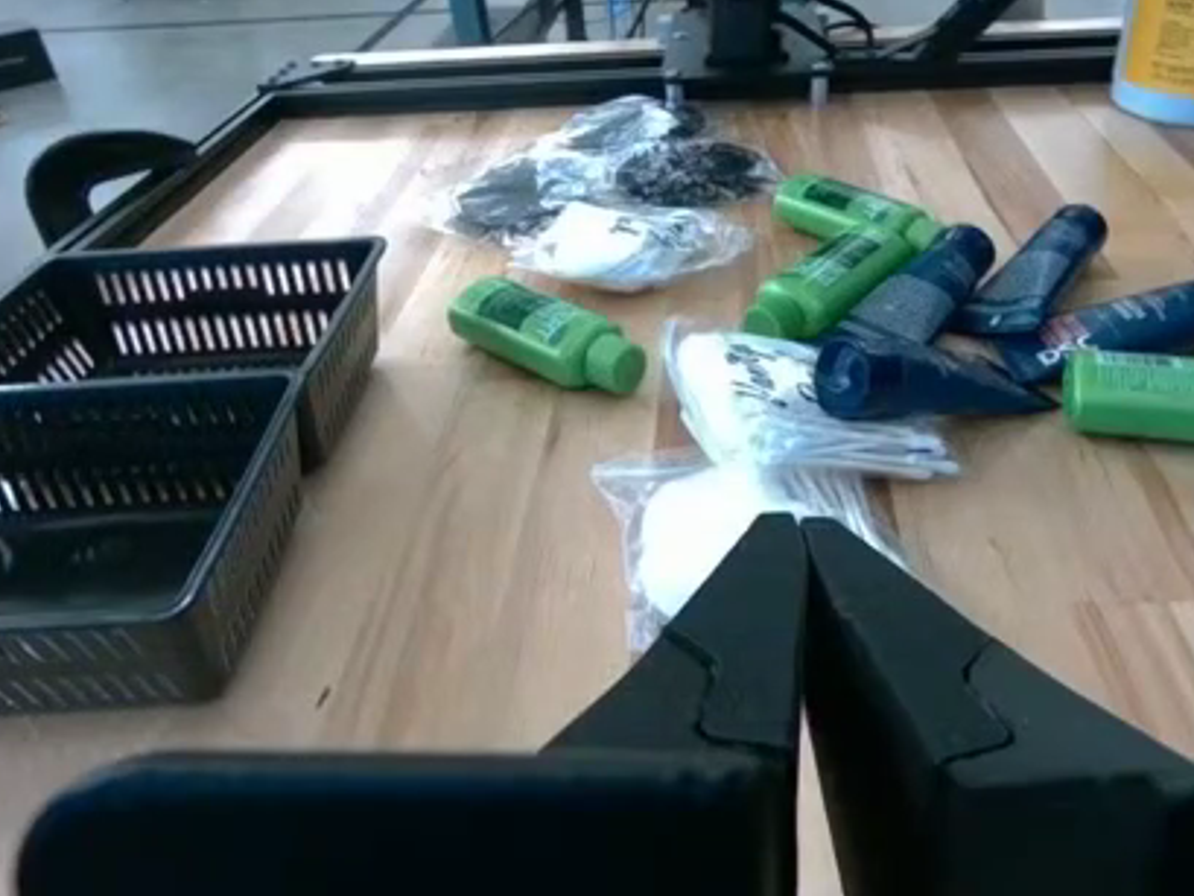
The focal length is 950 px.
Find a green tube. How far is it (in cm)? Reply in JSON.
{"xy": [547, 334], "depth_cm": 41.0}
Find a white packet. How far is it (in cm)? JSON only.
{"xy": [620, 252], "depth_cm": 47.7}
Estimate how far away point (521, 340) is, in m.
0.413
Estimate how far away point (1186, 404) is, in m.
0.352
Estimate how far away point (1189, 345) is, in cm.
40.5
